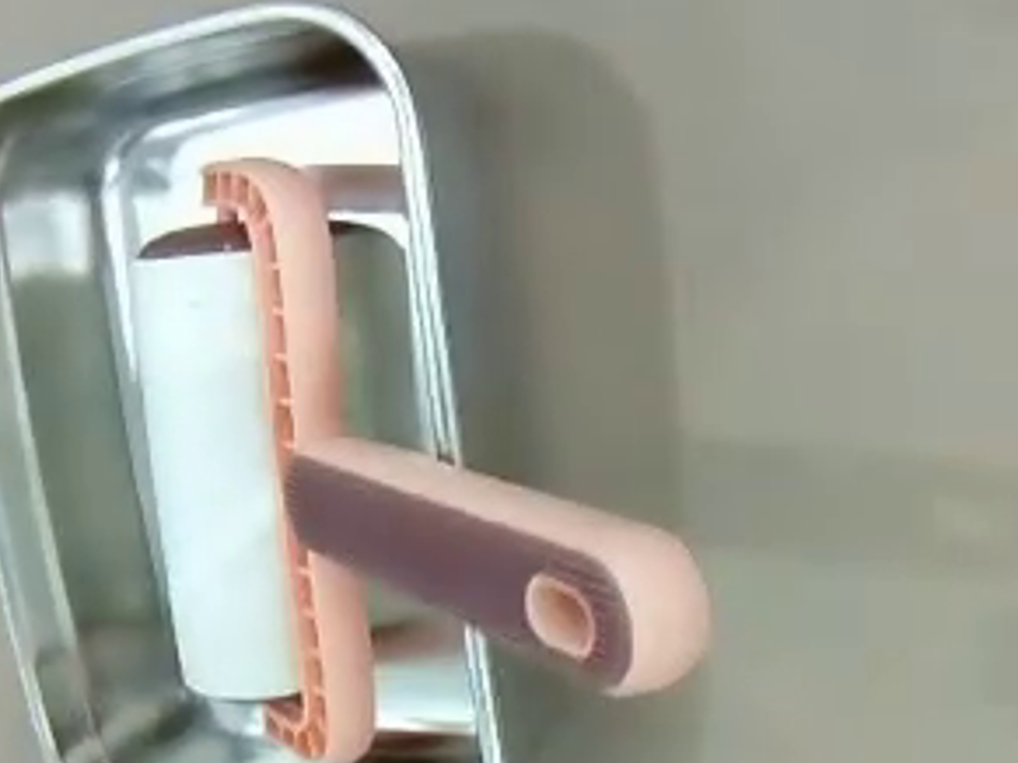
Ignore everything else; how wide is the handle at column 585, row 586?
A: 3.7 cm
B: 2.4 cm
B
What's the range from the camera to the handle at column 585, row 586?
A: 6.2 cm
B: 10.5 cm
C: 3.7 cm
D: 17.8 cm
D
